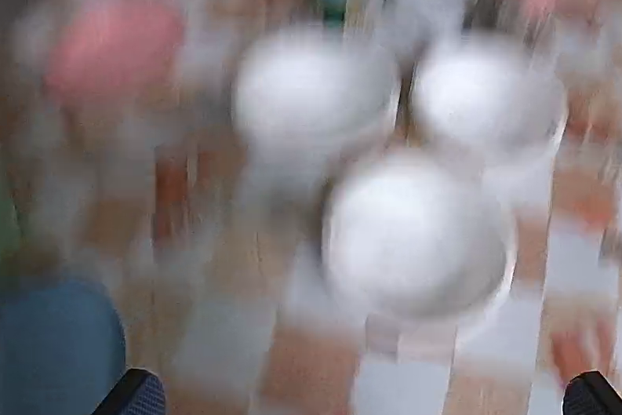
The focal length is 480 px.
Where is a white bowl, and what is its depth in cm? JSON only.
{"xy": [417, 238], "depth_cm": 35.4}
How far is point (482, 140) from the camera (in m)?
0.395
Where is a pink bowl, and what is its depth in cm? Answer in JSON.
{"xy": [121, 44], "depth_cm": 42.1}
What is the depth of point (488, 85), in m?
0.411
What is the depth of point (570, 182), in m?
0.380
